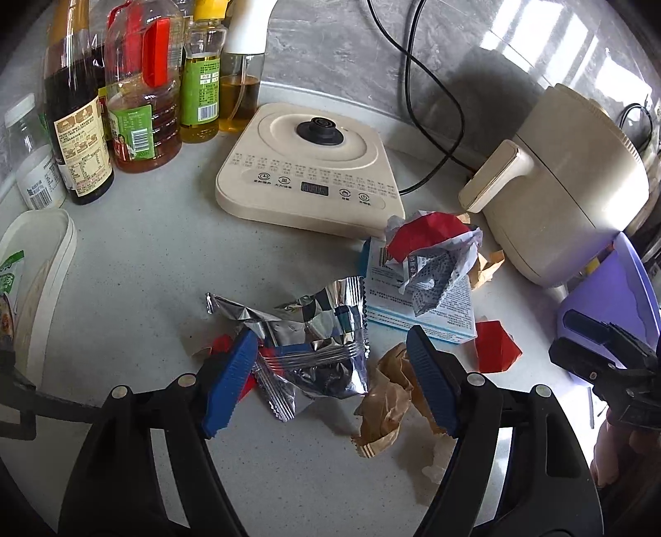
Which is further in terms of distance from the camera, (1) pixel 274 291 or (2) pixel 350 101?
(2) pixel 350 101

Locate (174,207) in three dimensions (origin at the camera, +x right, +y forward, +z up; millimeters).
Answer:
(-138, 192, 51)

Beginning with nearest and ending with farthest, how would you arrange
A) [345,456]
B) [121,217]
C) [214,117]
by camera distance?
[345,456]
[121,217]
[214,117]

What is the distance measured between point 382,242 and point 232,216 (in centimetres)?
12.8

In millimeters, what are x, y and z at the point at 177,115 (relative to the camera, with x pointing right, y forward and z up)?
(-163, 201, 159)

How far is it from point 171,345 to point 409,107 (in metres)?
0.398

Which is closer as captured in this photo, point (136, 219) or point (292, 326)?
point (292, 326)

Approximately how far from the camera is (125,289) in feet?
0.458

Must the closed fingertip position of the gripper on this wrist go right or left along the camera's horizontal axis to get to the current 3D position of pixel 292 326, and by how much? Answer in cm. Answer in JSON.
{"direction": "left", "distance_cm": 1.9}

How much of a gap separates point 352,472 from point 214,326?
13.0 cm

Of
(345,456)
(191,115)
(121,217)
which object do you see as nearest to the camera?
(345,456)

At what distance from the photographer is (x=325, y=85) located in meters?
0.299

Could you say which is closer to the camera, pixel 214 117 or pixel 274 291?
pixel 274 291

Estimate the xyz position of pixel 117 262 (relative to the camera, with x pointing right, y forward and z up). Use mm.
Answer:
(-166, 147, 2)

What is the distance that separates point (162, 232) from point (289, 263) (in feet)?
0.366

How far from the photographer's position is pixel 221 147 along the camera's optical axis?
10.07 inches

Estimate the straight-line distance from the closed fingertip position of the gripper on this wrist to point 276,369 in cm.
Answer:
3.5

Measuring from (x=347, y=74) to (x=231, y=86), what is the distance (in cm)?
16.2

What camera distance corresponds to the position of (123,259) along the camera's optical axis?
5.93 inches

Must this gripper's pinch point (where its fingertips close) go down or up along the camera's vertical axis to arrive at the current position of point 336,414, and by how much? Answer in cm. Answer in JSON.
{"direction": "down", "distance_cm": 5.9}

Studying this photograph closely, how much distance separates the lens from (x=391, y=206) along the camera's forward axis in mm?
226

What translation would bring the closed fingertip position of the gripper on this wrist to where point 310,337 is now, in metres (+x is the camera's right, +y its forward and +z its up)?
(-0.010, -0.004, -0.002)

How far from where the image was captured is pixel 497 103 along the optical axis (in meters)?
0.286

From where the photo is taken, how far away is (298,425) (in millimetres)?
130

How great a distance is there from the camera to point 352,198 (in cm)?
21.7

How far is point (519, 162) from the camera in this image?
0.703 feet

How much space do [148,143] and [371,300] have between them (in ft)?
0.826
